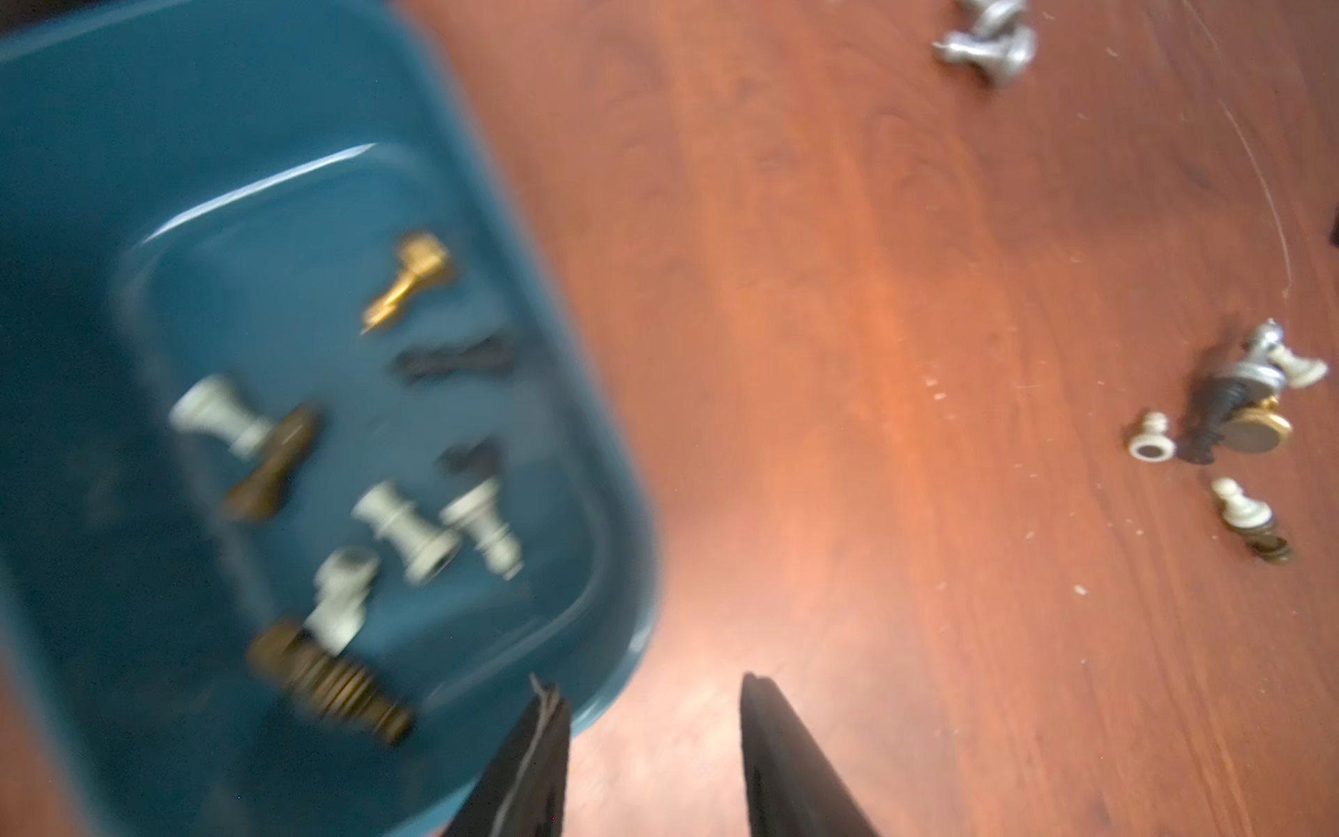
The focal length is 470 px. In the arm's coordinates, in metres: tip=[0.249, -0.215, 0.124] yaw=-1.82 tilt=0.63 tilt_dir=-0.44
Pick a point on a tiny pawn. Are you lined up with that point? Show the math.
Tiny pawn: at (1151, 446)
Spot straight below the gripper: (641, 631)
Error right in the picture ≈ 0.270 m
Error up in the picture ≈ 0.061 m
Picture right, in the arm's axes = (cos(yaw), sin(yaw)) = (cos(-1.82), sin(-1.82)) = (-0.247, -0.969)
Picture up, in the arm's axes = (-sin(yaw), cos(yaw)) = (0.969, -0.247)
Move = error right × picture right + error up × picture up = 0.270 × (-0.247, -0.969) + 0.061 × (0.969, -0.247) = (-0.008, -0.277) m
New position = tip + move = (0.249, -0.215) + (-0.008, -0.277) = (0.241, -0.492) m
Length of the move = √((-0.008)² + (-0.277)²) = 0.277 m
Lined up (within 0.02 m)? 0.277 ≥ 0.02, so no
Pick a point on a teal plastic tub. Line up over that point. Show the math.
Teal plastic tub: at (230, 144)
Spot straight below the gripper: (641, 631)
Error right in the picture ≈ -0.158 m
Error up in the picture ≈ 0.166 m
Picture right, in the arm's axes = (cos(yaw), sin(yaw)) = (cos(-1.82), sin(-1.82)) = (-0.247, -0.969)
Picture up, in the arm's axes = (-sin(yaw), cos(yaw)) = (0.969, -0.247)
Move = error right × picture right + error up × picture up = -0.158 × (-0.247, -0.969) + 0.166 × (0.969, -0.247) = (0.200, 0.112) m
New position = tip + move = (0.249, -0.215) + (0.200, 0.112) = (0.449, -0.103) m
Length of the move = √(0.200² + 0.112²) = 0.229 m
Already lined up (within 0.02 m)? 0.229 ≥ 0.02, so no
